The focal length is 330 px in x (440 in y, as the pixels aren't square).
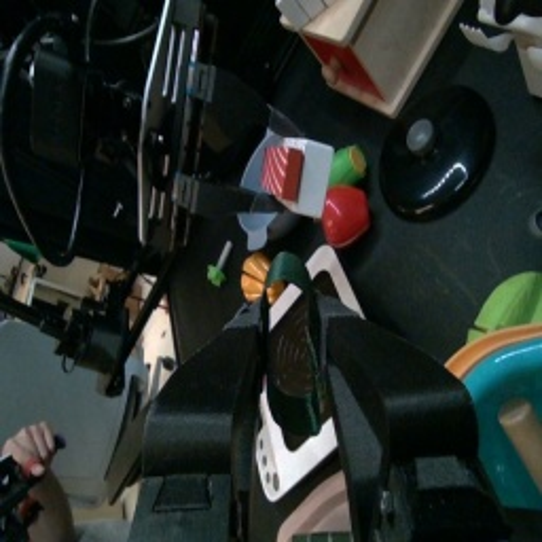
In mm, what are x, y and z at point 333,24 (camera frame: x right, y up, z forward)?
(65, 195, 352)

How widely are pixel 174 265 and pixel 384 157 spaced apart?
1.742 ft

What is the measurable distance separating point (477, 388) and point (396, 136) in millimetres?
275

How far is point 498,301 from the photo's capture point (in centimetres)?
24.4

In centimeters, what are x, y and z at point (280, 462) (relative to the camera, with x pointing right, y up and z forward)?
(0.9, -15.6, 35.6)

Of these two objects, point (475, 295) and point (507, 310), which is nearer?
point (507, 310)

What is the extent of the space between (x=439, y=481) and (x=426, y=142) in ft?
1.02

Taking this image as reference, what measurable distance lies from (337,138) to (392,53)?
0.12 meters

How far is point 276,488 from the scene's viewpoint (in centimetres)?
35.4

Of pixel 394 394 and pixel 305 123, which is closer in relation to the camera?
pixel 394 394

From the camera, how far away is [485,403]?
6.06 inches

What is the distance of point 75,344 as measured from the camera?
31.18 inches

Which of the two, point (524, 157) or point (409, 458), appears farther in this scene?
point (524, 157)

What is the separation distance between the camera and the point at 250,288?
45.7 cm

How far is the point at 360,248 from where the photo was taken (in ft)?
1.26

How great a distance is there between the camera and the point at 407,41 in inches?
14.75

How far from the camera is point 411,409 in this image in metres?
0.07
